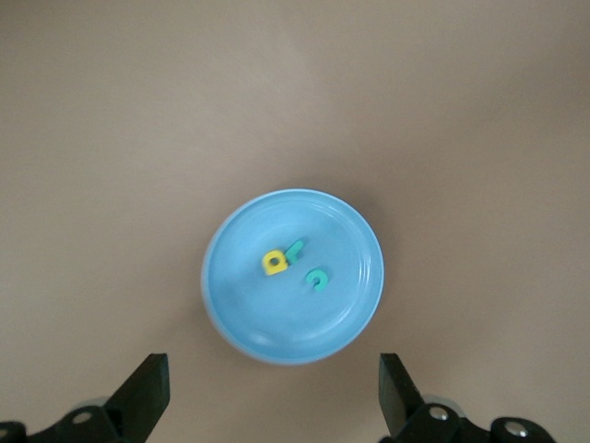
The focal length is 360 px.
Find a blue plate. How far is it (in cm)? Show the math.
Position in the image: (275, 317)
Endpoints: (202, 276), (383, 276)
Apparent size = 383 - 202 = 181 px
Actual size ~ 19.8 cm
Depth = focal length * actual size / apparent size = 360 * 19.8 / 181 = 39.4 cm
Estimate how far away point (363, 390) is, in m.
0.447
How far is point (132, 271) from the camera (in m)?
0.387
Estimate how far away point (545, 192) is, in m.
0.437
